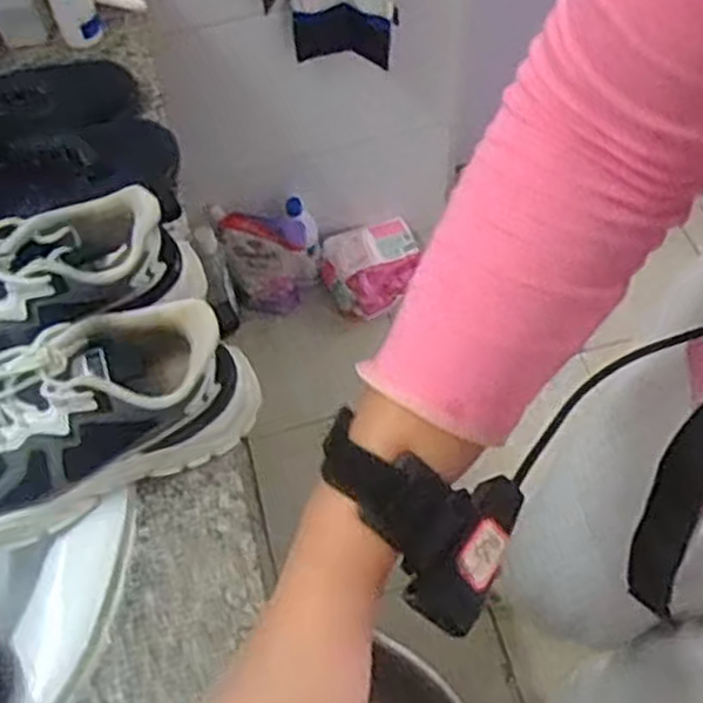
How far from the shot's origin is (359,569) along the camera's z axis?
356 mm

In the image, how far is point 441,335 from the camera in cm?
34.9

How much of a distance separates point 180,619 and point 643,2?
1.608ft

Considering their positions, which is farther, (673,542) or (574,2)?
(673,542)

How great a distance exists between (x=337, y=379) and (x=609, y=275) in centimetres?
130.4

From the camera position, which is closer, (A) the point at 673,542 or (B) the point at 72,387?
(A) the point at 673,542

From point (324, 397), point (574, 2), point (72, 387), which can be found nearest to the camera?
point (574, 2)

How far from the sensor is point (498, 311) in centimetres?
34.6

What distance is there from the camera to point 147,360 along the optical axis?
0.65m

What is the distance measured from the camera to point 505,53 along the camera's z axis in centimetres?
127.6

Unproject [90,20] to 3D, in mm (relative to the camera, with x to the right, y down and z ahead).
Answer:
(-295, -375, 897)

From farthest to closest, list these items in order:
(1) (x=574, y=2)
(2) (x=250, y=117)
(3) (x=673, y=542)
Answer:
(2) (x=250, y=117) > (3) (x=673, y=542) > (1) (x=574, y=2)

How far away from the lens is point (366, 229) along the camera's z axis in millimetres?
1605

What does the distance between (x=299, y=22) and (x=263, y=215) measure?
0.43 meters

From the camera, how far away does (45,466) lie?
56.4cm

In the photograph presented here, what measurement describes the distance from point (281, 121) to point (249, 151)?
0.275 feet

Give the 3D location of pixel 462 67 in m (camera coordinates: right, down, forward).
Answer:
(0.175, -0.446, 1.268)

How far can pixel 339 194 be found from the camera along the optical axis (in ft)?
5.00

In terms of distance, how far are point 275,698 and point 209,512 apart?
0.922 ft

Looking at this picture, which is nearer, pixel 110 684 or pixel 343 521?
pixel 343 521

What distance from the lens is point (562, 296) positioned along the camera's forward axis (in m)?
0.35

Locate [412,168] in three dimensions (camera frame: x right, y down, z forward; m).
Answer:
(0.112, -0.336, 1.492)

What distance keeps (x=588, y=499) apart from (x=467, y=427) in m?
0.30
